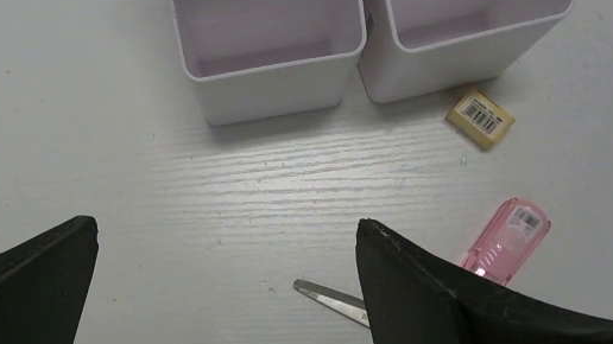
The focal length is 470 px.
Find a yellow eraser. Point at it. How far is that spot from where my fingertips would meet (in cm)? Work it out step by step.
Where the fingertips would meet: pixel (223, 228), depth ≈ 14.9 cm
Yellow eraser: pixel (478, 115), depth ≈ 28.2 cm
Ahead = object depth − fingertip depth = 28.2 − 14.9 = 13.3 cm
Right of the fingertips ≈ 15.0 cm
Down from the fingertips ≈ -5.4 cm
Straight-line distance = √(ahead² + right² + down²) = √(13.3² + 15.0² + (-5.4)²) = 20.8 cm
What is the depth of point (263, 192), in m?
0.293
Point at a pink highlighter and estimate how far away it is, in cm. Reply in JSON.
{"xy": [519, 224], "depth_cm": 26.4}
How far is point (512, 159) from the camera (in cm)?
28.7
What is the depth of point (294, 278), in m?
0.279
